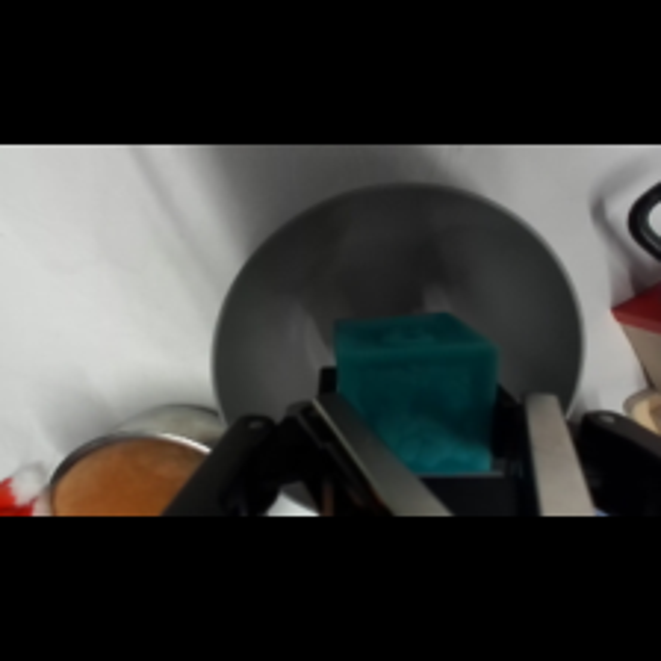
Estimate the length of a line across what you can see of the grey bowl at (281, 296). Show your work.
Actual size ≈ 15.3 cm
Edges: (221, 308), (569, 290)
Apparent size = sqrt((569 - 221)^2 + (308 - 290)^2) = 348 px
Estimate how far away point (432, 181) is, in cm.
19.5
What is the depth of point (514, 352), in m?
0.195
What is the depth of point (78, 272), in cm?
21.2
